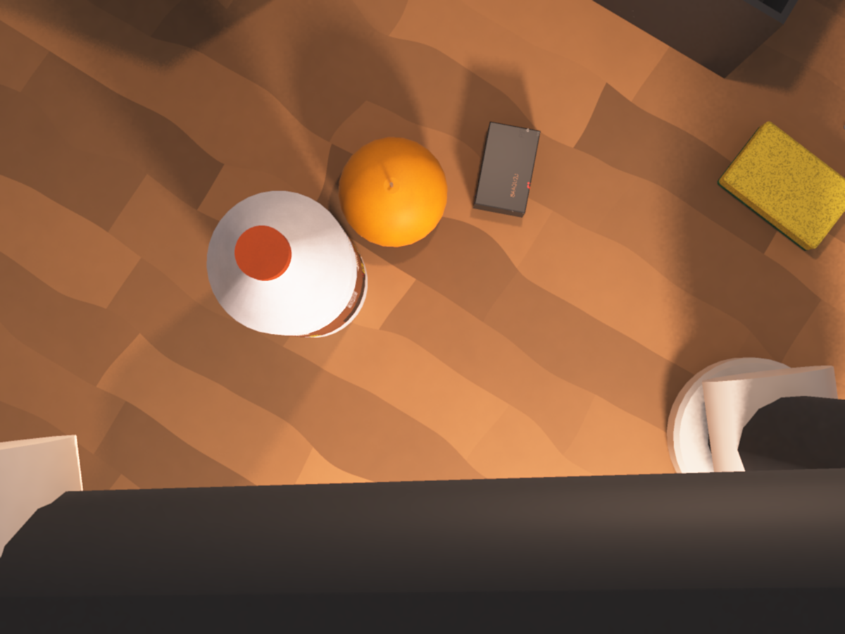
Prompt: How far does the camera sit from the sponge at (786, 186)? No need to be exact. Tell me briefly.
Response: The camera is 99 centimeters from the sponge at (786, 186).

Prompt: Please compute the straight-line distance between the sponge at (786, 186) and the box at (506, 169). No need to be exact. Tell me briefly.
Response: I get 22 centimeters.

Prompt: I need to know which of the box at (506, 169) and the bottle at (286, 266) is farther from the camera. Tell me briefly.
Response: The box is deeper.

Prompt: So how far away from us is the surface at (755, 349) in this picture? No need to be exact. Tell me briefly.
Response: I'd estimate 101 centimeters.

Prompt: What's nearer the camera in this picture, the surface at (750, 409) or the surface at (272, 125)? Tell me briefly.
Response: the surface at (750, 409)

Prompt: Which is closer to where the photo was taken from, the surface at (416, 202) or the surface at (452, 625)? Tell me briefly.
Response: It looks like the surface at (452, 625) is nearer.

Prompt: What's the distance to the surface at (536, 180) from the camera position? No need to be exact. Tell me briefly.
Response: 102 centimeters.

